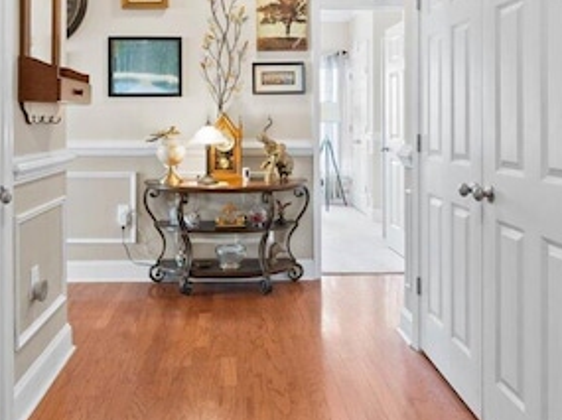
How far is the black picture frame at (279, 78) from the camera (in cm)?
442.6
